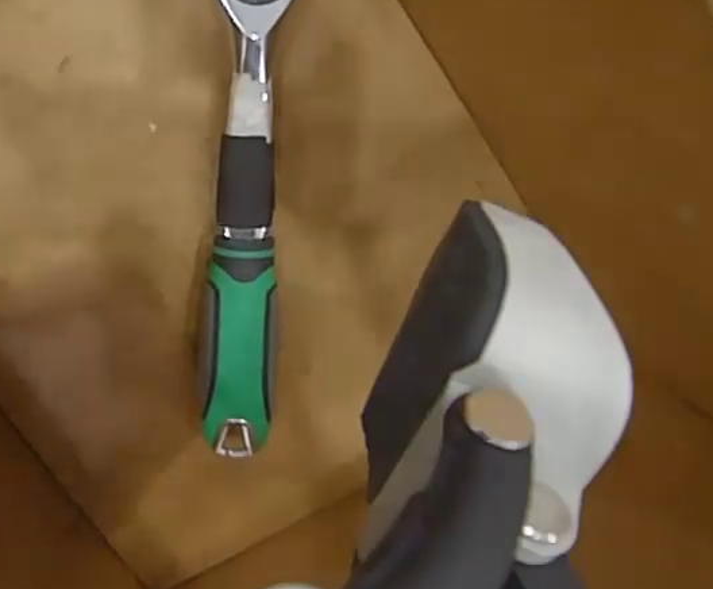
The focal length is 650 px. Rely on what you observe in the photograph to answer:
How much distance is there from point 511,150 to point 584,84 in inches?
2.91

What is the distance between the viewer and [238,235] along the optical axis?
23.4cm

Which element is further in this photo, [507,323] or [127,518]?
[127,518]

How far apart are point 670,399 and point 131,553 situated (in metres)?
0.21

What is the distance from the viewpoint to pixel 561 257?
10.0 centimetres

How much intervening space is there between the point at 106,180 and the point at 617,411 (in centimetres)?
18.9

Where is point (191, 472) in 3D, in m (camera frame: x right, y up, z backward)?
(-0.069, -0.076, -0.282)

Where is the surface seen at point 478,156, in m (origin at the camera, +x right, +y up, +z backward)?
(0.044, 0.049, -0.257)

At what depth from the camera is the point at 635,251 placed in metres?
0.21

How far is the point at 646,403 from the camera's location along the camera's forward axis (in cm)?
26.3

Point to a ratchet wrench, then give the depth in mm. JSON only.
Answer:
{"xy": [243, 170], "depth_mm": 226}

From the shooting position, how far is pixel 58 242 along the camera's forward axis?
235mm

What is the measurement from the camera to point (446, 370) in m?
0.09

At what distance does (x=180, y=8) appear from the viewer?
0.699 feet

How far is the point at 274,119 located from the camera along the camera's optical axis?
0.772 ft

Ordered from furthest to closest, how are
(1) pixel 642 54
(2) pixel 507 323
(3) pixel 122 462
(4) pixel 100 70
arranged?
(3) pixel 122 462 > (4) pixel 100 70 > (1) pixel 642 54 > (2) pixel 507 323

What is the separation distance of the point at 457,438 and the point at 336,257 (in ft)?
0.58

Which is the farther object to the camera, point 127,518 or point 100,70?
point 127,518
